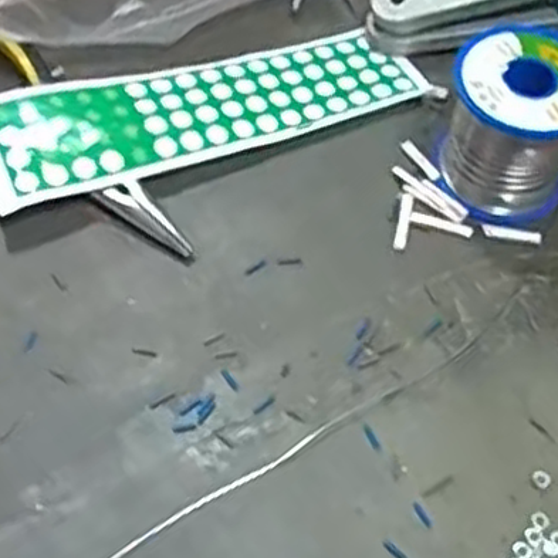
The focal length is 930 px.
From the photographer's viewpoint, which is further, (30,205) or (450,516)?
(30,205)

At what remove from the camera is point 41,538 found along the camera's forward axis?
1.136ft

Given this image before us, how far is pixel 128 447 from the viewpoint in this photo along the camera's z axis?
369 millimetres

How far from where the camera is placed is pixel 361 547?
34.6 centimetres

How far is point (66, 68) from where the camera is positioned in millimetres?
478

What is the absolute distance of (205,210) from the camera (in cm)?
43.5

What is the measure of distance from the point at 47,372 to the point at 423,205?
0.616 feet

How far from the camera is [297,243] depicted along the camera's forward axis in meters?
0.427

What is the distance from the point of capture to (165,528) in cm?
34.9

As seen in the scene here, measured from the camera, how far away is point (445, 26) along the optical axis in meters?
0.484

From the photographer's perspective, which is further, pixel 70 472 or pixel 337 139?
pixel 337 139

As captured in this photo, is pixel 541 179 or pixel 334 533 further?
pixel 541 179

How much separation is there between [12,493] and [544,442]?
21.1cm

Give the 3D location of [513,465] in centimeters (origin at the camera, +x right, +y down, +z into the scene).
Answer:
(9.4, 7.5, 36.6)

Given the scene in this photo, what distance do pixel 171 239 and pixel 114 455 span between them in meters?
0.104

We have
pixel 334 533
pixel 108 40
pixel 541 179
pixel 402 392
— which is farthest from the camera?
pixel 108 40

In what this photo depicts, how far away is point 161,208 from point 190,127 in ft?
0.148

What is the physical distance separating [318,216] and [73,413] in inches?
5.63

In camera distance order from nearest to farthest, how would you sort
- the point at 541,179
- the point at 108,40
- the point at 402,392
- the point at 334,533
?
the point at 334,533 < the point at 402,392 < the point at 541,179 < the point at 108,40

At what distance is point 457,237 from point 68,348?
0.183 meters

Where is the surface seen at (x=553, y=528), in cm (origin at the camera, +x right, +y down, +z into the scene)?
(10.5, 9.6, 35.0)

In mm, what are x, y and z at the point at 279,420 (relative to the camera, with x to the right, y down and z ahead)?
(0, 58, 375)

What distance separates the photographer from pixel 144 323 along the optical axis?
15.88 inches
